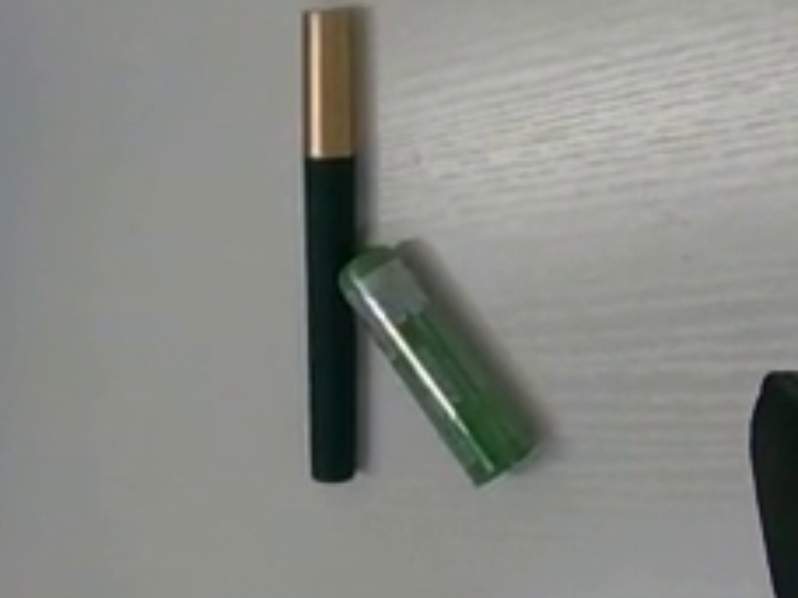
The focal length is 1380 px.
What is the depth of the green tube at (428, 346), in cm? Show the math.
True size ≈ 6.7 cm
Opposite edges: (365, 256), (514, 468)
Size in the image = √((514 - 365)² + (468 - 256)²) = 259 px
Depth = focal length · true size / size in the image = 1380 · 6.7 / 259 = 35.7 cm
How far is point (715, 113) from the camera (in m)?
0.321
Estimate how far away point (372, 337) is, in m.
0.380
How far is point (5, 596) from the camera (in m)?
0.481
